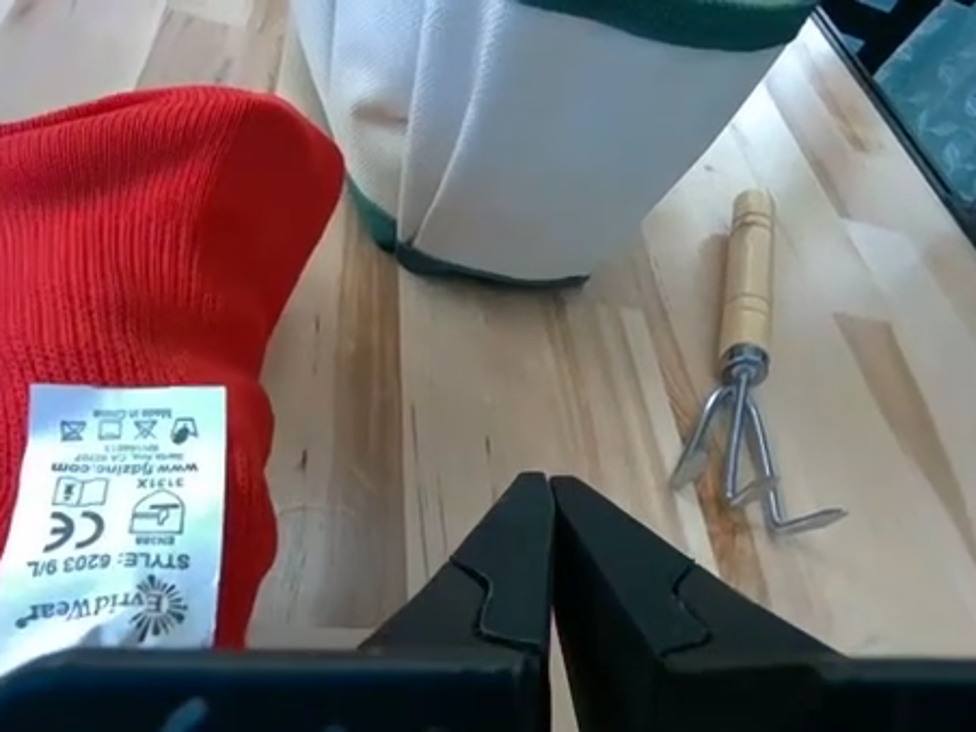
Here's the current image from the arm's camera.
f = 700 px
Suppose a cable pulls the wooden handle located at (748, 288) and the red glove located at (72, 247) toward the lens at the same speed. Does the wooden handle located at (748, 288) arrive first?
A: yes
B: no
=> B: no
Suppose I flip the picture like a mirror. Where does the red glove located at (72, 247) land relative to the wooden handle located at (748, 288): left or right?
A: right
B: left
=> A: right
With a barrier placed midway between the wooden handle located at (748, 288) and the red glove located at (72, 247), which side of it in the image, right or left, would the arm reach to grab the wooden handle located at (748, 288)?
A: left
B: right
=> B: right
